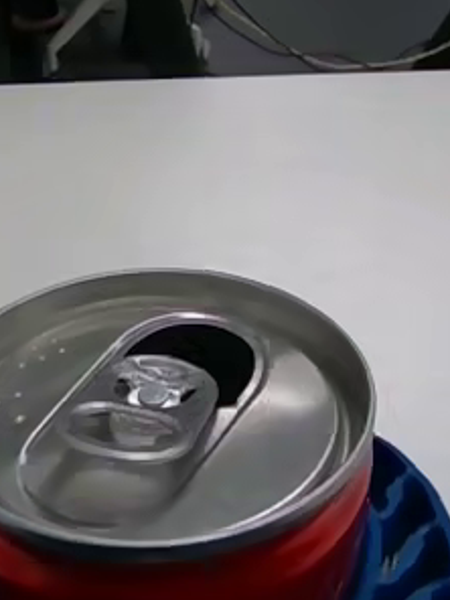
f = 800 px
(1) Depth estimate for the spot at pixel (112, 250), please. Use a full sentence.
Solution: The range from the camera to the spot at pixel (112, 250) is 27.4cm.
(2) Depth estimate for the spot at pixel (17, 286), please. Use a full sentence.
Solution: The range from the camera to the spot at pixel (17, 286) is 25.8cm.
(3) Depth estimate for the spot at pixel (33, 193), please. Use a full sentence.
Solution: The range from the camera to the spot at pixel (33, 193) is 29.6cm.
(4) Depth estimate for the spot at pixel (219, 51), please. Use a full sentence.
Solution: The range from the camera to the spot at pixel (219, 51) is 223.4cm.
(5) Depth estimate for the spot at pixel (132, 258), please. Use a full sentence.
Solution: The range from the camera to the spot at pixel (132, 258) is 27.2cm.
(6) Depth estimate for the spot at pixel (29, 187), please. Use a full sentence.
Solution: The range from the camera to the spot at pixel (29, 187) is 29.9cm.
